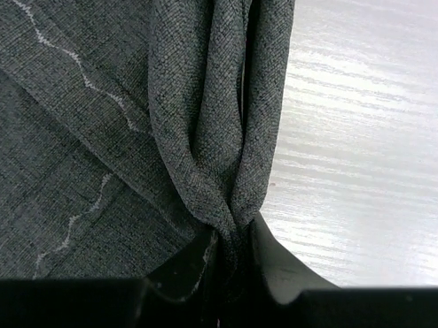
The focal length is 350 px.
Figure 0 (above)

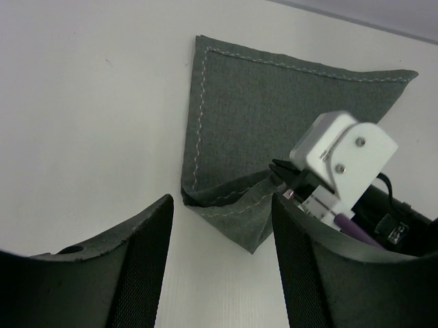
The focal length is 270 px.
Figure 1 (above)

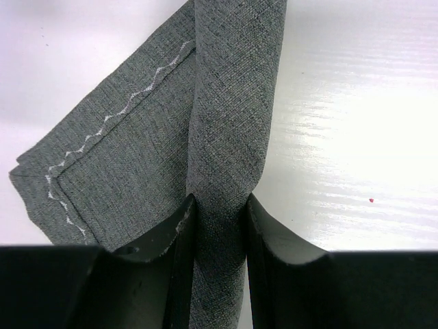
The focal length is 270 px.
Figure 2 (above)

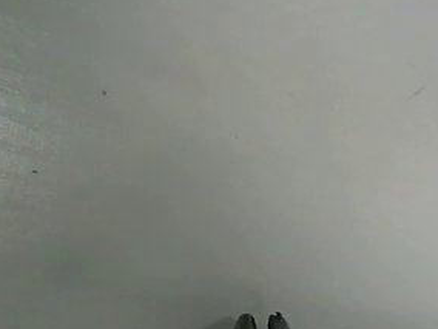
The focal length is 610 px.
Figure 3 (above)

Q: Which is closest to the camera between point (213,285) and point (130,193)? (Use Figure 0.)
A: Point (213,285) is closer.
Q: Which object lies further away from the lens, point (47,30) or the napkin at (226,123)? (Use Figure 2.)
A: Point (47,30), I'd say.
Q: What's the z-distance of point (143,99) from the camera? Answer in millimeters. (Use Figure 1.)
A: That's 431 mm.
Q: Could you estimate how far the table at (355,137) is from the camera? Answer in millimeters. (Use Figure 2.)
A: I'd estimate 141 mm.
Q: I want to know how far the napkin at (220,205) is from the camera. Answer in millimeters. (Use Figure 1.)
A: Estimated at 394 mm.
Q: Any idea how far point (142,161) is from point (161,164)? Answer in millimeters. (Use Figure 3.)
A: Roughly 4 mm in a straight line.
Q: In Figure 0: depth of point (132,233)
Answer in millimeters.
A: Its depth is about 148 mm.
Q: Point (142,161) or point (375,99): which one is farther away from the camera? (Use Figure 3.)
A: Point (375,99) is further away.
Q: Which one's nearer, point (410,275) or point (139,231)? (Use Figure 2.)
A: Point (410,275) is nearer the lens.
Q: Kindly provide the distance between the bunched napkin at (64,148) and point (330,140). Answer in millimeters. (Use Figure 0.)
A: Best guess: 115 mm.
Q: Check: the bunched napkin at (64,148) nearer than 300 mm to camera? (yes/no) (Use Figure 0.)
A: Yes.
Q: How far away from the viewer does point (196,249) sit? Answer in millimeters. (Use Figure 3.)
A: Estimated at 144 mm.
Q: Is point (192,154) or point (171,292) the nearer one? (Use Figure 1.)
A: Point (171,292), by the look of it.
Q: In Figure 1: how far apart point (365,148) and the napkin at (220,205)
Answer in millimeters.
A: Approximately 268 mm.
